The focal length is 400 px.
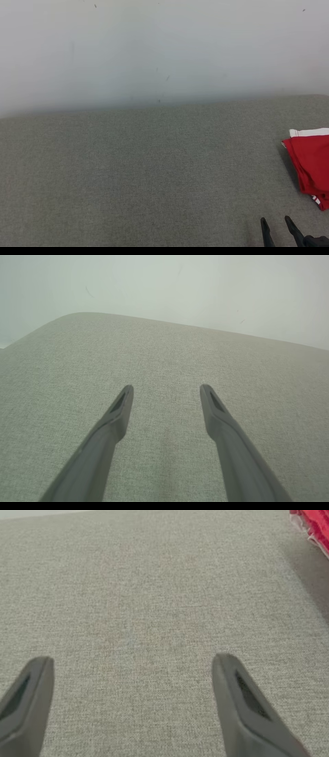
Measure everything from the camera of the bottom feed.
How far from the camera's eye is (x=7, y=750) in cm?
7.5

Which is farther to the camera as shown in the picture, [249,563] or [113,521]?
[113,521]

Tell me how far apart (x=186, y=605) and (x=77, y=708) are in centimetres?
10.3

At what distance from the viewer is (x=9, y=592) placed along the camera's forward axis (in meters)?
0.293

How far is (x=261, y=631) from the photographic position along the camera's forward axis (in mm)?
241

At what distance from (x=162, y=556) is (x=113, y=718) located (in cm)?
16.7

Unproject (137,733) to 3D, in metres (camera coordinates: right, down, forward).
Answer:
(-0.013, 0.049, 0.192)

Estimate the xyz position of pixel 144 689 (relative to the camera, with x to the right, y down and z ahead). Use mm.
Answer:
(-11, 30, 211)

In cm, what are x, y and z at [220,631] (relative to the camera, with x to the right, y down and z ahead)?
(3.4, -0.1, 24.3)

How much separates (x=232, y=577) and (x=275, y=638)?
71 mm

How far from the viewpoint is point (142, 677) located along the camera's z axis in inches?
8.60

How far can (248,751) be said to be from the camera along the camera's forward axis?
0.278ft

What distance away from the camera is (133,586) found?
11.30 inches

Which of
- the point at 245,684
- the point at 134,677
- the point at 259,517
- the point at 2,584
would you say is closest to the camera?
the point at 245,684

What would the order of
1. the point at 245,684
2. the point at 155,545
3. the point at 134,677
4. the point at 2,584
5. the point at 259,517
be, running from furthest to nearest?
1. the point at 259,517
2. the point at 155,545
3. the point at 2,584
4. the point at 134,677
5. the point at 245,684

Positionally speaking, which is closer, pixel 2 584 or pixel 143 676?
pixel 143 676

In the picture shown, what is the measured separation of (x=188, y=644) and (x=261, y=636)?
0.044 m

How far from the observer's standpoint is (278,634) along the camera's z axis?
23.8cm

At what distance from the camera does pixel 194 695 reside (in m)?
0.206

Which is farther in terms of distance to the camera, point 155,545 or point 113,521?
point 113,521

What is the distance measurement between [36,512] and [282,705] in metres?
0.559

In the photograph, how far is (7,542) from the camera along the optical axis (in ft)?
1.255

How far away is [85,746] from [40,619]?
10.8 centimetres
